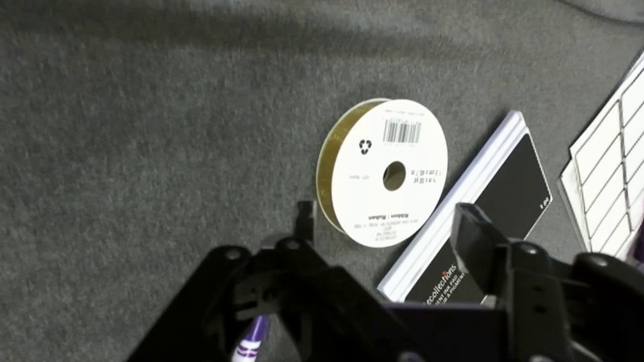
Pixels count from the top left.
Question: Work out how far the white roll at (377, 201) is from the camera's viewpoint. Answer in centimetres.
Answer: The range from the camera to the white roll at (377, 201) is 24.5 centimetres.

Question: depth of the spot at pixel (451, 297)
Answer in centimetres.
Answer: The estimated depth of the spot at pixel (451, 297) from the camera is 33.1 centimetres.

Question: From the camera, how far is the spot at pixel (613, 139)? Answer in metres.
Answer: The spot at pixel (613, 139) appears at a camera distance of 0.469 metres.

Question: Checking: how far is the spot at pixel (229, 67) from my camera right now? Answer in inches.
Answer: The range from the camera to the spot at pixel (229, 67) is 7.7 inches.

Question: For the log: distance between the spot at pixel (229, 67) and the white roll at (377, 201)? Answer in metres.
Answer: distance from the spot at pixel (229, 67) to the white roll at (377, 201) is roughly 0.124 metres

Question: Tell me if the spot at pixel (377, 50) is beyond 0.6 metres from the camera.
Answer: Nope

